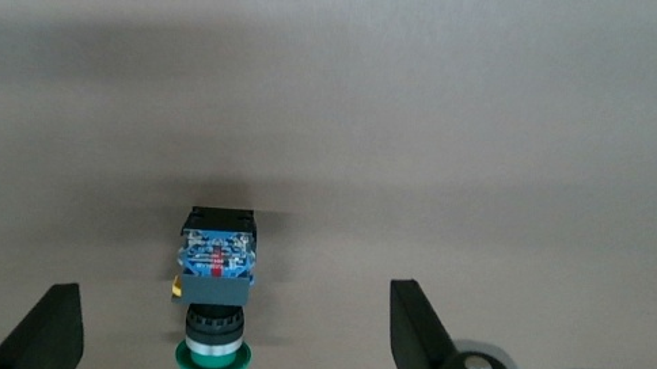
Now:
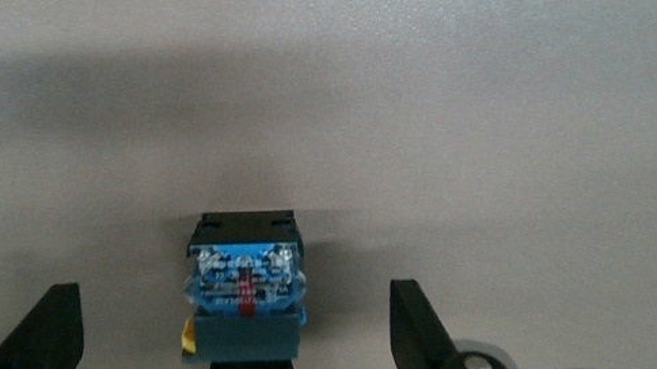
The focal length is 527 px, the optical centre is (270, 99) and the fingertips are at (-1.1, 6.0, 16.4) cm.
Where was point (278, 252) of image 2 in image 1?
[239, 238]
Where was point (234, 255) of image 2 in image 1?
[211, 237]
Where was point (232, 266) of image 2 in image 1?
[209, 244]
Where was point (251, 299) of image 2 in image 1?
[220, 265]
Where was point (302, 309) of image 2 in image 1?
[252, 275]
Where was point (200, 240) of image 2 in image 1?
[190, 226]
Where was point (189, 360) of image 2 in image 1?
[176, 300]
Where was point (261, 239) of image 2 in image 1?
[229, 228]
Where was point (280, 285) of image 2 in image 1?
[238, 258]
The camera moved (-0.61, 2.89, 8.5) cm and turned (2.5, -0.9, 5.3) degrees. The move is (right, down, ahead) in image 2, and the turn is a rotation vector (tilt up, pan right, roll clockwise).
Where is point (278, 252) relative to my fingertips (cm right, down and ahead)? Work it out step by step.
Match in image 1: (239, 238)
Lens distortion: small
Without the rotation = (239, 238) rotated by (-2.5, 0.9, -5.3) degrees = (261, 265)
Parallax in x = 261 - 278 = -17 px
Pixels from centre = 261 - 270 = -9 px
Depth = (focal length * move right - pixels from centre * move ahead) / parallax = (527 * (-0.61) - (-9) * 8.5) / (-17) = (-321.47 - (-76.5)) / (-17) = -244.97 / (-17) = 14.4 cm
Right of the camera = (x - centre x) * depth / focal length = (278 - 270) * 14.4 / 527 = 0.2 cm
Down from the camera = (y - centre y) * depth / focal length = (252 - 99) * 14.4 / 527 = 4.2 cm
Offset = (right, down, depth) - fingertips = (0.2, 4.2, 14.4) - (-1.1, 6.0, 16.4) = (1.3, -1.8, -2.0) cm
Between the fingers? no
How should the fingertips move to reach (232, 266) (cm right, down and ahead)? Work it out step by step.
Match in image 1: (209, 244)
Lens distortion: small
Without the rotation = (209, 244) rotated by (-2.5, 0.9, -5.3) degrees = (231, 274)
Parallax in y = 274 - 266 = 8 px, too small to triangulate
Depth ≈ 15.2 cm
Right of the camera = (x - centre x) * depth / focal length = (232 - 270) * 15.2 / 527 = -1.1 cm
Down from the camera = (y - centre y) * depth / focal length = (266 - 99) * 15.2 / 527 = 4.8 cm
Offset = (right, down, depth) - fingertips = (-1.1, 4.8, 15.2) - (-1.1, 6.0, 16.4) = (0.0, -1.2, -1.2) cm
Between the fingers? maybe
